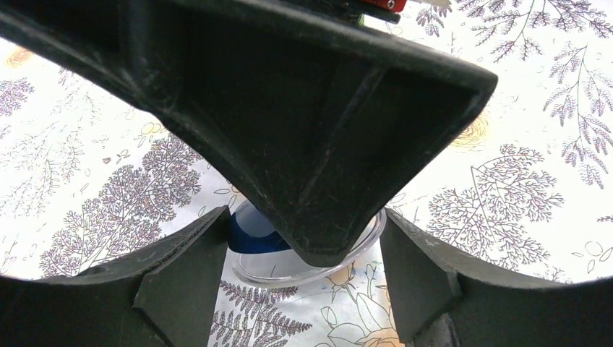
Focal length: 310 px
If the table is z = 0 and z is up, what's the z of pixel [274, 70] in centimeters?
12.6 centimetres
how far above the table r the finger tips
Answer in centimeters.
3.2 centimetres
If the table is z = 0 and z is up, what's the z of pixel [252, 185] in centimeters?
10.2 centimetres
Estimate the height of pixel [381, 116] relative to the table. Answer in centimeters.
11.1 centimetres
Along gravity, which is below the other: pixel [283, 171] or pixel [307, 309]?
Pixel [307, 309]
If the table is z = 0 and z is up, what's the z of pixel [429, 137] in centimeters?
11.0 centimetres
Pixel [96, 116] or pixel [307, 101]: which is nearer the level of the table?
Pixel [96, 116]
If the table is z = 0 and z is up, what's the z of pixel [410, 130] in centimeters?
10.8 centimetres
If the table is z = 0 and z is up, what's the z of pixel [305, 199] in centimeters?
9.1 centimetres
